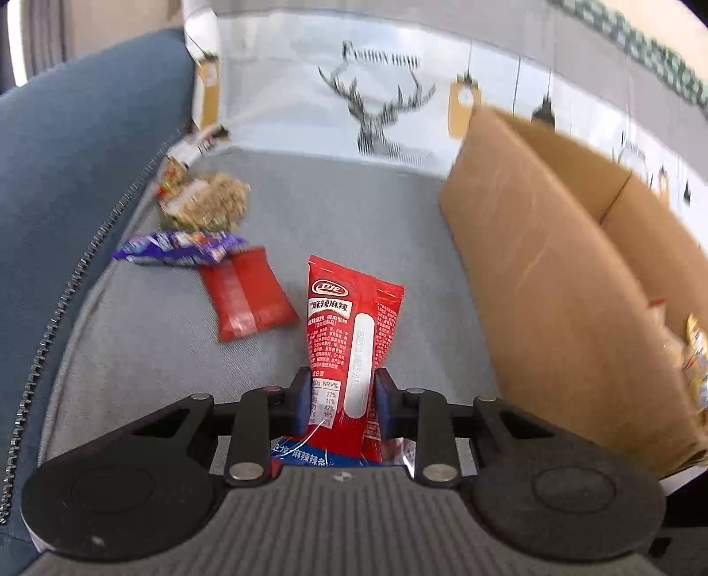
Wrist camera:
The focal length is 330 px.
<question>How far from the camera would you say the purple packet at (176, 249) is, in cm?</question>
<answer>22.3 cm</answer>
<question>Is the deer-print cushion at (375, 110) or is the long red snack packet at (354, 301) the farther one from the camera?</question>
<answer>the deer-print cushion</answer>
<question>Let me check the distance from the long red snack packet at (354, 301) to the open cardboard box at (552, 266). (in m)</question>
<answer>0.124 m</answer>
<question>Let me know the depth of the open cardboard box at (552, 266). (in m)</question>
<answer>0.171 m</answer>
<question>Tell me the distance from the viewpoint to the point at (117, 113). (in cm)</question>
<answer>20.3 cm</answer>
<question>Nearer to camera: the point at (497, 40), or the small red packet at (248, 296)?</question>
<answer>the small red packet at (248, 296)</answer>
